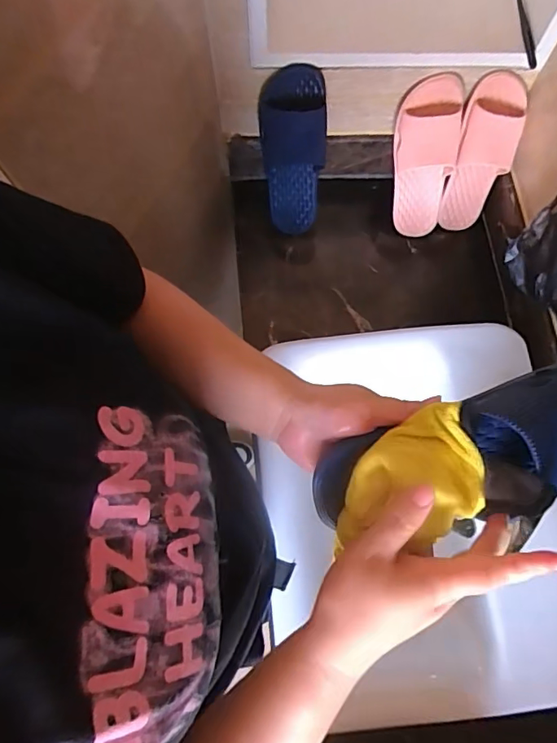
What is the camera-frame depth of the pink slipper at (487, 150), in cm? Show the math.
Edge pixels: (506, 70), (465, 229)
Actual size parallel to the image plane ≈ 28.2 cm
Apparent size = √((506 − 465)² + (229 − 70)²) = 164 px
Focal length ≈ 490 px
Distance = focal length × actual size / apparent size = 490 × 28.2 / 164 = 84.3 cm
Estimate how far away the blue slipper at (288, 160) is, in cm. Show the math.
Edge pixels: (292, 64), (292, 235)
Actual size parallel to the image plane ≈ 29.8 cm
Apparent size = 235 − 64 = 171 px
Distance = focal length × actual size / apparent size = 490 × 29.8 / 171 = 85.4 cm
